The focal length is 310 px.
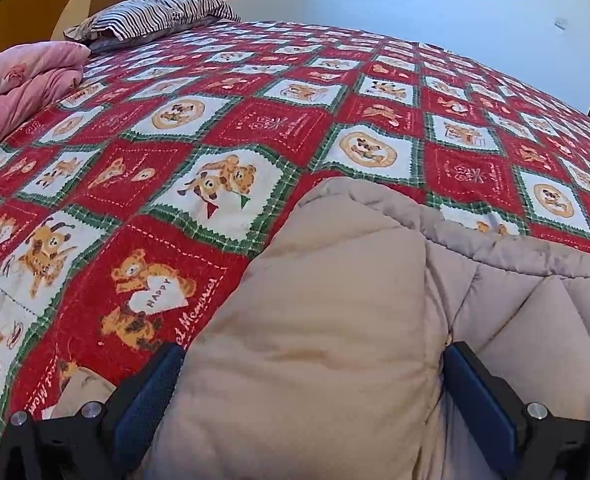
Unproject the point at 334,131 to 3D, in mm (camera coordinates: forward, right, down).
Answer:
(264, 35, -99)

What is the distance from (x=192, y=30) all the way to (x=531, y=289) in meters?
1.167

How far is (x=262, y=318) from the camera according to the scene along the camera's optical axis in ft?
0.333

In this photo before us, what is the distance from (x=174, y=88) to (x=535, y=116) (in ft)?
2.020

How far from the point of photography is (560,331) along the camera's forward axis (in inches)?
3.35

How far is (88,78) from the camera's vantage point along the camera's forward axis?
1.573ft

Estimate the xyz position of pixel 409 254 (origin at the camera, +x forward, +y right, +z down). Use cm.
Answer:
(12.0, 4.7, 0.6)

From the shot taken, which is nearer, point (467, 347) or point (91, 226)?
point (467, 347)

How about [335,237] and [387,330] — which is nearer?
[387,330]

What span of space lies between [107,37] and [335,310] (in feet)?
3.281

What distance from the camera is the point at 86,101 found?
0.354 m

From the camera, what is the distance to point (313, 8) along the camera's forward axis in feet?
4.852

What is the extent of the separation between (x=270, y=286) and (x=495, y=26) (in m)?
2.062

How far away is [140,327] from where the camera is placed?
0.123 m

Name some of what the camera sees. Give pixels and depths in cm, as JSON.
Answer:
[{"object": "padded beige coat", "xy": [340, 311], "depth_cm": 10.0}, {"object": "bed", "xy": [221, 133], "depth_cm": 24.7}]

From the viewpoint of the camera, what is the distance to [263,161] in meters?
0.217

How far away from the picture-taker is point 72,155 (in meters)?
0.242
